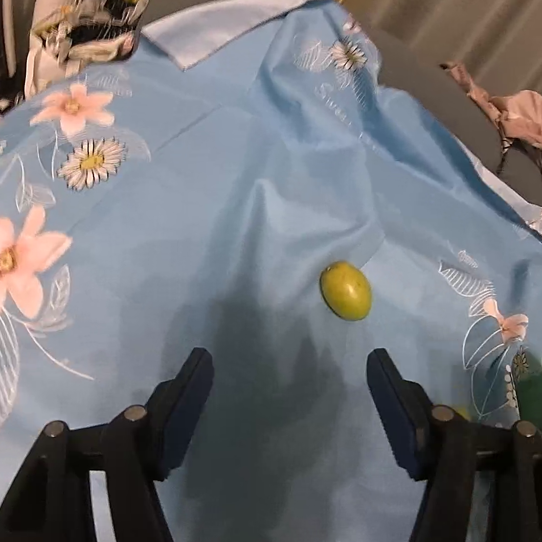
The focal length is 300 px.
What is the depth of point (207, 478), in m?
0.126
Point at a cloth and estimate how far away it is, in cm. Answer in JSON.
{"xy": [156, 210], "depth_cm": 20.7}
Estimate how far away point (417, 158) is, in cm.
47.5
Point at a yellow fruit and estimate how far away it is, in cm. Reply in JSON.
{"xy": [346, 290], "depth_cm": 21.1}
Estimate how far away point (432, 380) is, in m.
0.232
